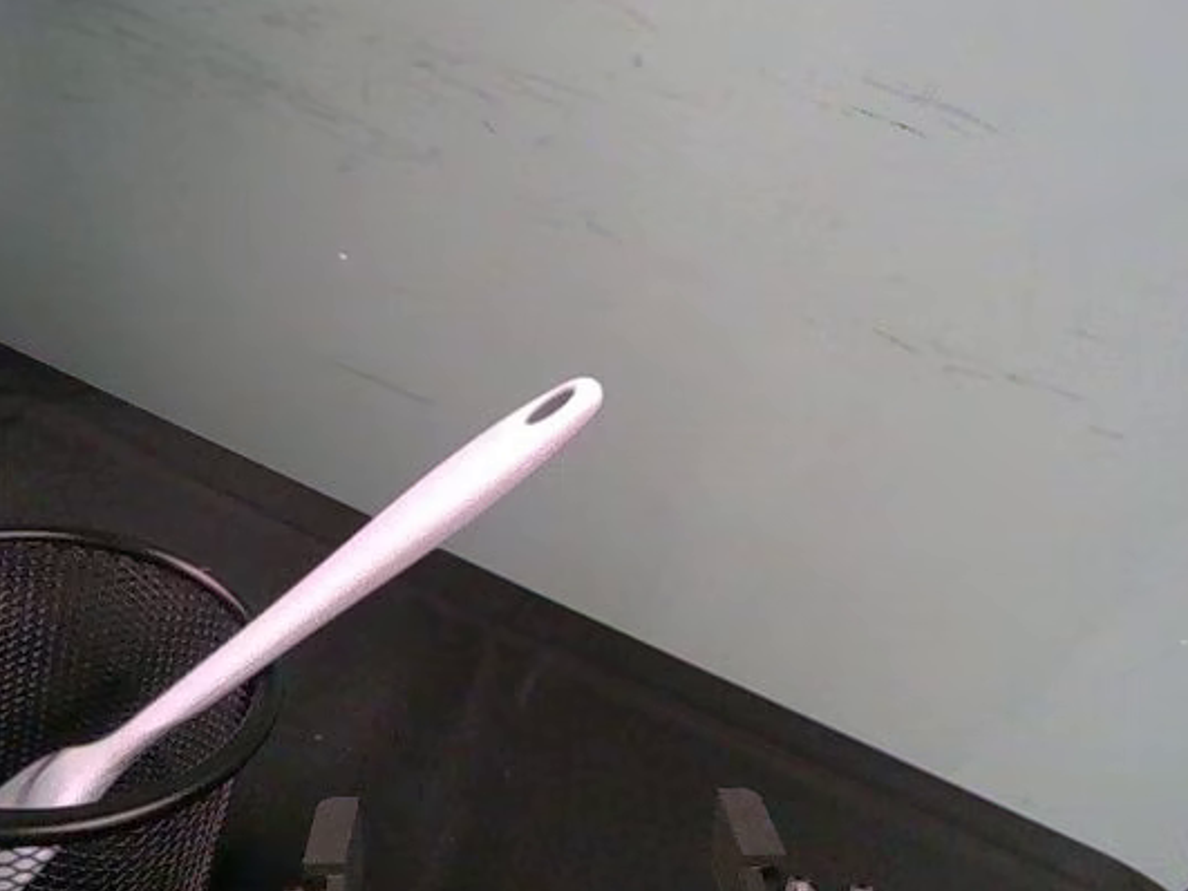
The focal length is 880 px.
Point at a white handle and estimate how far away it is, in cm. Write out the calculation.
Location: (515, 446)
Edge pixels: (109, 752), (598, 385)
Span in pixels = √((598 - 109)² + (752 - 385)²) = 611 px
Physical span ≈ 12.9 cm
Depth = focal length · physical span / span in pixels = 880 · 12.9 / 611 = 18.6 cm
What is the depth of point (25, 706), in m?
0.216
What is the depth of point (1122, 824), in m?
0.716
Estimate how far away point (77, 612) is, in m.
0.211
